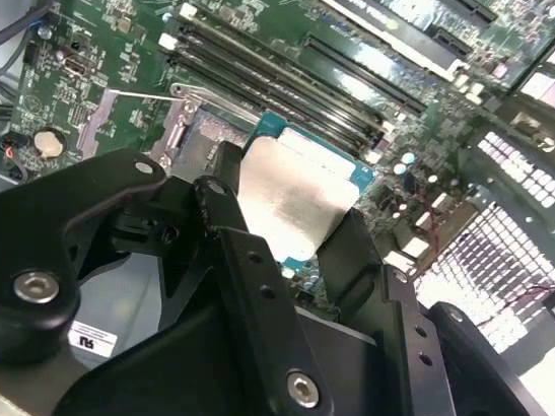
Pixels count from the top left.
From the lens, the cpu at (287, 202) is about 144mm away.
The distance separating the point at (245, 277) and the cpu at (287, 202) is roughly 68mm.
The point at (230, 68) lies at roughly 258mm from the camera.
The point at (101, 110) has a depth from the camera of 218mm.
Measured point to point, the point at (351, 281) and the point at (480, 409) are 49mm apart.
